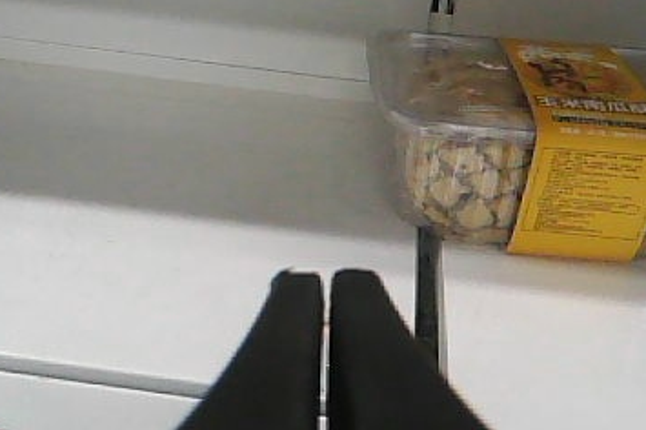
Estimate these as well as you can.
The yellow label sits 15.4 inches from the gripper's fingertips.
